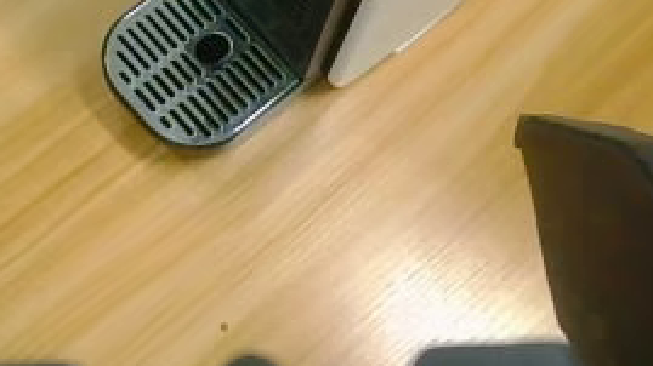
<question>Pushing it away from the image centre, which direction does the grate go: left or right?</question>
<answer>left</answer>
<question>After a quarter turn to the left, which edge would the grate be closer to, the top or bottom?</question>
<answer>bottom</answer>
